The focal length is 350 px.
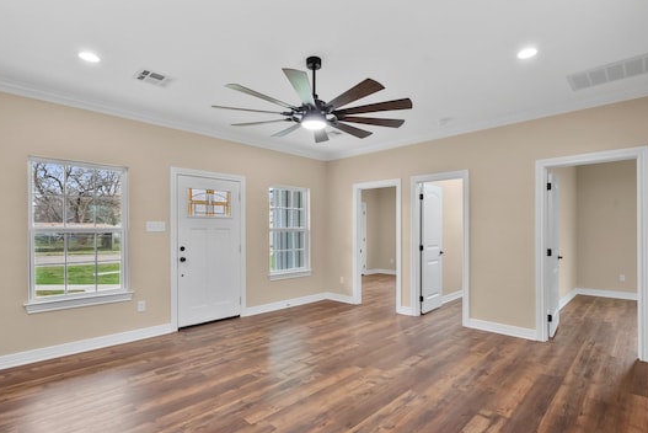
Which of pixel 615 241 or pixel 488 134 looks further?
pixel 615 241

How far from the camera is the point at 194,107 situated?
4.29 metres

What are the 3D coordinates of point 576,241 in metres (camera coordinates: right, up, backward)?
(5.06, -0.51, -6.73)

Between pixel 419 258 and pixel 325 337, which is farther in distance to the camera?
pixel 419 258

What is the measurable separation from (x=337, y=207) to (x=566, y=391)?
4.45m

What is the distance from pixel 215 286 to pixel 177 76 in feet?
9.25

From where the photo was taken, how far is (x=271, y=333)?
14.5 feet

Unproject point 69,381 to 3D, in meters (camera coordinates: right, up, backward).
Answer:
(-2.24, -1.47, -3.11)

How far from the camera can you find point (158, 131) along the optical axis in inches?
182

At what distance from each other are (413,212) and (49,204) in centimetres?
452

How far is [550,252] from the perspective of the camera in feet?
13.3

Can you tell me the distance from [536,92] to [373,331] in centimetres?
333

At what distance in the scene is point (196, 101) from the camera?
4.09 metres

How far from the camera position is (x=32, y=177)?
12.3 ft

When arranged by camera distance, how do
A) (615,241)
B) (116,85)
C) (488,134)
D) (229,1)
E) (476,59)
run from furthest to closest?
(615,241) > (488,134) > (116,85) > (476,59) > (229,1)

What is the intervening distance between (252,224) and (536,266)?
399 centimetres

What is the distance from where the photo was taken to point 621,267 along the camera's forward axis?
632 cm

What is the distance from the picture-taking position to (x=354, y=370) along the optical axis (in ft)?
10.5

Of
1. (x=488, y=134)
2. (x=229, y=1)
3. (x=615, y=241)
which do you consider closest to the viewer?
(x=229, y=1)

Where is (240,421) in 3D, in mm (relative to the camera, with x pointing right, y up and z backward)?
(-582, -1437, -2391)

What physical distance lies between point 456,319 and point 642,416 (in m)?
2.67

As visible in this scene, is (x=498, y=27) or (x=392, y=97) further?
(x=392, y=97)

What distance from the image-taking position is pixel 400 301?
5424 millimetres
